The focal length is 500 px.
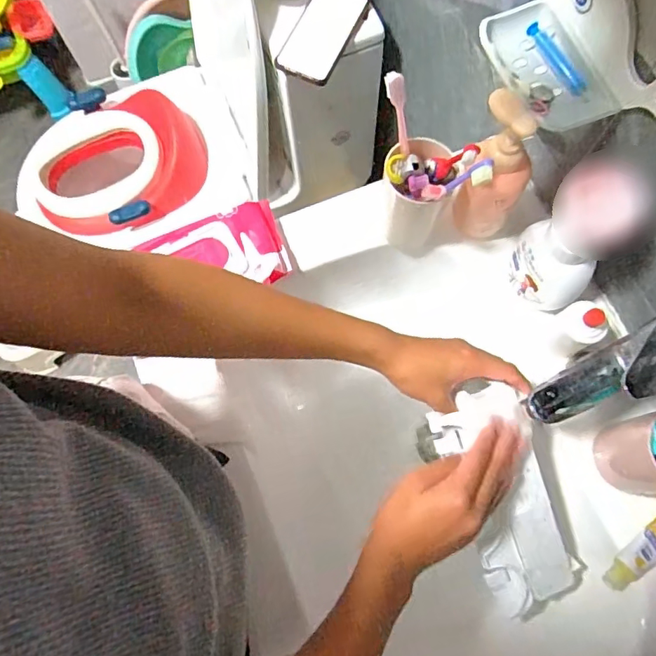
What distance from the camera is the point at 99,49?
1381 mm

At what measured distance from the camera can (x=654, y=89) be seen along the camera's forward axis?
36.6 centimetres

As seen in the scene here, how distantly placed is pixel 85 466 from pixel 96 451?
16 millimetres

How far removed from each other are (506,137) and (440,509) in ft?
1.023

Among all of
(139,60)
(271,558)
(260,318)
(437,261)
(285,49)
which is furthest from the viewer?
(139,60)

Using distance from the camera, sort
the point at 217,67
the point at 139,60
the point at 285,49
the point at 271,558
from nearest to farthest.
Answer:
the point at 271,558 < the point at 285,49 < the point at 217,67 < the point at 139,60

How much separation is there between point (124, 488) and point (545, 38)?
1.590 ft

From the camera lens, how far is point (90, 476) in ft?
0.928

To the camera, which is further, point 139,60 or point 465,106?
point 139,60

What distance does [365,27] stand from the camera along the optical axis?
67.3 centimetres

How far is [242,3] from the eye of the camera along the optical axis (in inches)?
35.50

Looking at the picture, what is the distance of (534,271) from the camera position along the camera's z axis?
481 millimetres

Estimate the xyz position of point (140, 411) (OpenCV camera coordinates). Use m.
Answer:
(-0.132, 0.059, 0.363)

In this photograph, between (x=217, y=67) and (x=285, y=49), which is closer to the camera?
(x=285, y=49)

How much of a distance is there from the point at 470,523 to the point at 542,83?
0.377m

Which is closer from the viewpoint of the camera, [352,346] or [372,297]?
[352,346]

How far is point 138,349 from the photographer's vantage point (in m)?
0.356

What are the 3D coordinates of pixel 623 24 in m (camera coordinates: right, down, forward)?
(0.229, -0.235, 0.375)

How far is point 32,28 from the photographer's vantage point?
1.285 meters

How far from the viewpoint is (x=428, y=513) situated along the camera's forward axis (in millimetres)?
387

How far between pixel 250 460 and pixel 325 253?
236 millimetres

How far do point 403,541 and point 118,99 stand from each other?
3.195ft

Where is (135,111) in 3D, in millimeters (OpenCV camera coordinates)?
(-371, -419, 981)
